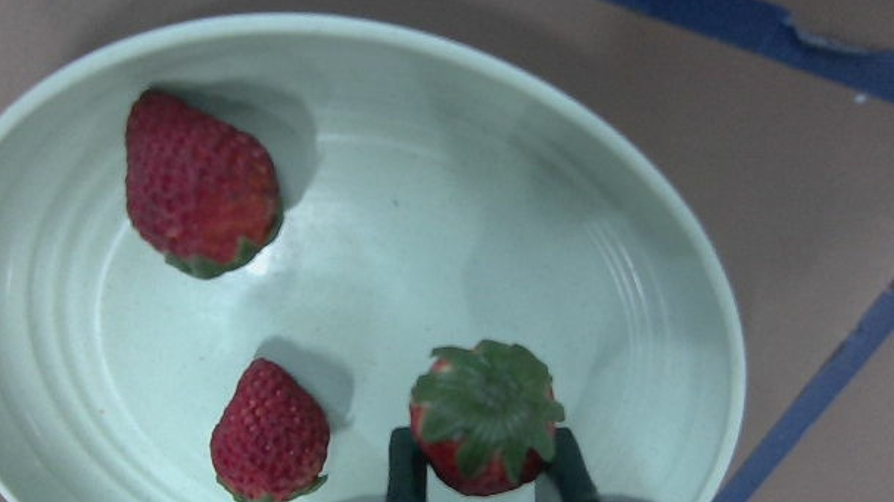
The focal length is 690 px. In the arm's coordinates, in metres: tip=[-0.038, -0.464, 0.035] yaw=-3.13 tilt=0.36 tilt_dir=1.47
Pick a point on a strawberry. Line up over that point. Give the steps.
Strawberry: pixel (485, 433)
Going straight down, the gripper lands at: (483, 375)
Gap right in the image ≈ 0.000 m
Gap up in the image ≈ 0.028 m (measured parallel to the ground, though from here the point appears below the landing spot)
Image right, in the arm's axes = (cos(yaw), sin(yaw)) = (cos(-3.13), sin(-3.13)) = (-1.000, -0.012)
Image up, in the arm's axes = (-sin(yaw), cos(yaw)) = (0.012, -1.000)
Move = gap right · image right + gap up · image up = 0.000 · (-1.000, -0.012) + 0.028 · (0.012, -1.000) = (0.000, -0.028) m
Target = tip + move = (-0.038, -0.464) + (0.000, -0.028) = (-0.038, -0.492) m
Length of the move = √(0.000² + (-0.028)²) = 0.028 m
Lined up before moving (within 0.02 m)? 0.028 ≥ 0.02, so no
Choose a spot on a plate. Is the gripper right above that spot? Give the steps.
Plate: pixel (570, 243)
Going straight down, the gripper lands at: (483, 375)
Gap right in the image ≈ 0.020 m
Gap up in the image ≈ 0.045 m
Image right, in the arm's axes = (cos(yaw), sin(yaw)) = (cos(-3.13), sin(-3.13)) = (-1.000, -0.012)
Image up, in the arm's axes = (-sin(yaw), cos(yaw)) = (0.012, -1.000)
Move = gap right · image right + gap up · image up = 0.020 · (-1.000, -0.012) + 0.045 · (0.012, -1.000) = (-0.019, -0.045) m
Target = tip + move = (-0.038, -0.464) + (-0.019, -0.045) = (-0.057, -0.509) m
Length of the move = √((-0.019)² + (-0.045)²) = 0.049 m
Lined up (within 0.02 m)? 0.049 ≥ 0.02, so no
